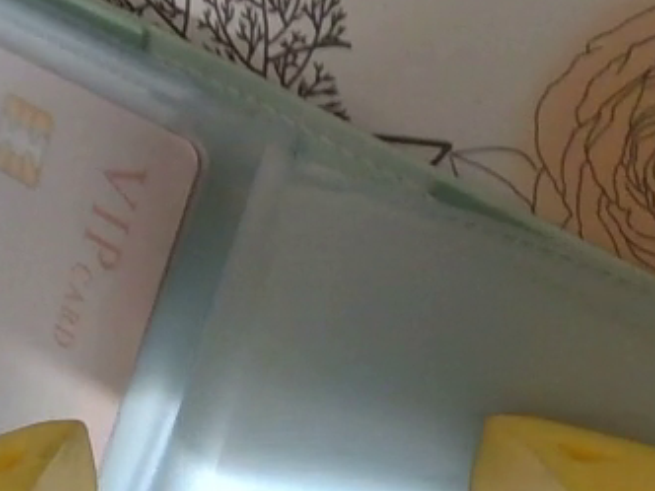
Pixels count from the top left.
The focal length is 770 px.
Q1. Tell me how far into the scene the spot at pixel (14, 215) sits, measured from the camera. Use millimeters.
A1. Approx. 108 millimeters.

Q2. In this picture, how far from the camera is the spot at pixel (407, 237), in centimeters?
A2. Approx. 9.0 centimeters.

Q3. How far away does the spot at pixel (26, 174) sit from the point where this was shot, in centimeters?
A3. Approx. 10.6 centimeters.

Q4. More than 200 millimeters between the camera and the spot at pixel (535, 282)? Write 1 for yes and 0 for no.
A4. 0

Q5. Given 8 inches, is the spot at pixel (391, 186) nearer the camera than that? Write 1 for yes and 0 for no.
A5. 1

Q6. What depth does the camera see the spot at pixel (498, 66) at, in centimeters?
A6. Approx. 8.9 centimeters.

